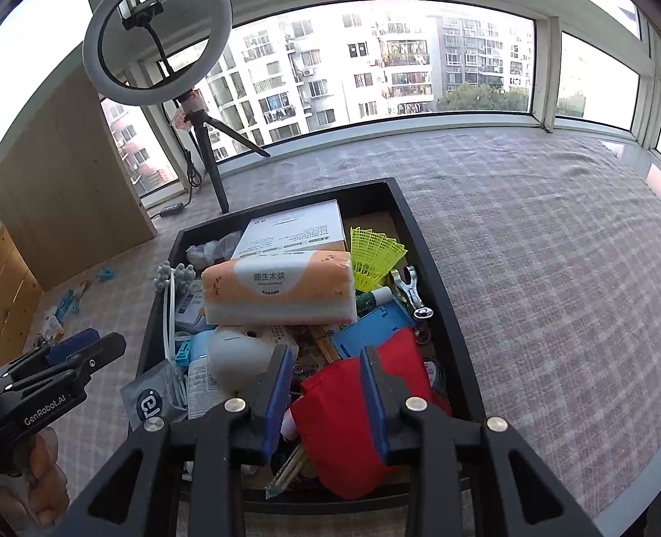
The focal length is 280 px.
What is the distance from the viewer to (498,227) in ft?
1.051

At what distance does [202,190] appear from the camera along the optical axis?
543 mm

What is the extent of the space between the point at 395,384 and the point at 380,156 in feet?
1.528

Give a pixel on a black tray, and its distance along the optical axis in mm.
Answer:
[448, 323], 206 mm

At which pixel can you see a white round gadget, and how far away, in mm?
[239, 357], 182 mm

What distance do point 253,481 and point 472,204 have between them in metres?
0.430

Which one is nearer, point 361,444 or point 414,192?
point 361,444

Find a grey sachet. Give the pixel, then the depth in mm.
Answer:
[149,399], 205 mm

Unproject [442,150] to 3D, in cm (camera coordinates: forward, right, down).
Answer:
(46.0, 21.1, -22.3)

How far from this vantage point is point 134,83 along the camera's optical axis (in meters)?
0.322

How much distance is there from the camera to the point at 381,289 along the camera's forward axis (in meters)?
0.256

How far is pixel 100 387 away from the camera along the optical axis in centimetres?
27.4

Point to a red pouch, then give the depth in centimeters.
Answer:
(342, 426), 15.9 centimeters

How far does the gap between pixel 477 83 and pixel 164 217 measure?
0.766m

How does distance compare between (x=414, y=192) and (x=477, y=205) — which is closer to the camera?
(x=477, y=205)

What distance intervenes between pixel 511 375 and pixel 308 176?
432mm

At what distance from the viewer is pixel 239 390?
0.195 metres

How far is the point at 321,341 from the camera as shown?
225 millimetres

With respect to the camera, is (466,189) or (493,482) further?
(466,189)

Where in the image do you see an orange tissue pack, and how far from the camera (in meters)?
(279, 290), 0.183 meters

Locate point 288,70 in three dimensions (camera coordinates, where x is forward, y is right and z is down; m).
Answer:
(0.444, -0.081, -0.397)

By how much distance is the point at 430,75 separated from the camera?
46.2 cm

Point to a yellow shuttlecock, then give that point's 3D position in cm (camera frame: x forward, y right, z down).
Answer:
[374,256], at (26.2, 4.1, -1.2)
